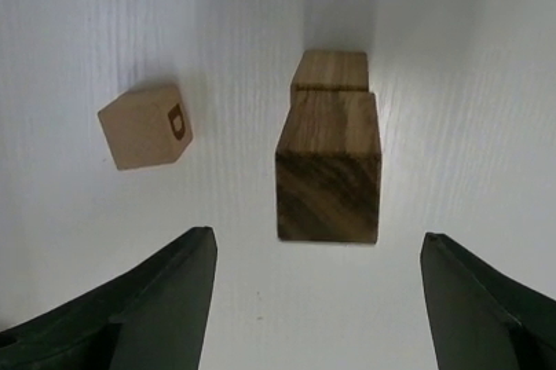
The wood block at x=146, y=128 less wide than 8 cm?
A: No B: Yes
B
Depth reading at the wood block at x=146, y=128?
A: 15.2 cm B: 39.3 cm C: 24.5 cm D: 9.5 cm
C
